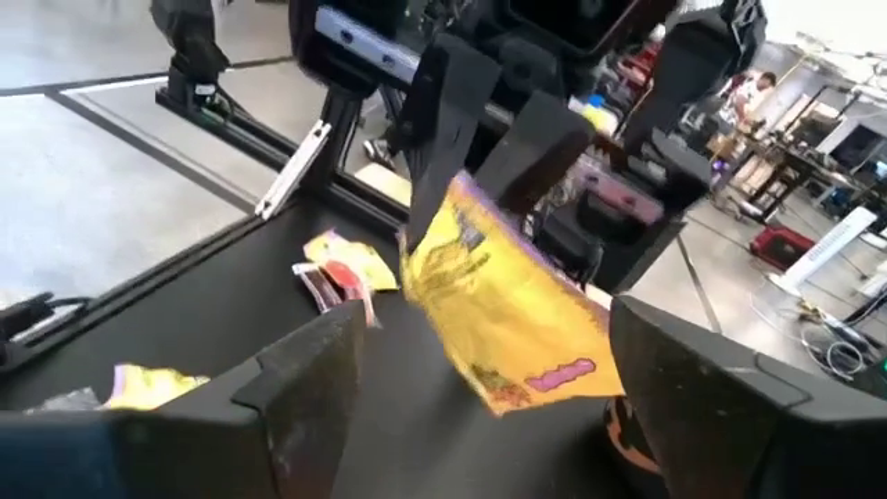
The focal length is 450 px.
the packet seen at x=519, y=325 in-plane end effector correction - 0.4 inches right, then 0.3 inches down
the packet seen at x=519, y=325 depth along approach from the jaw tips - 0.4 inches
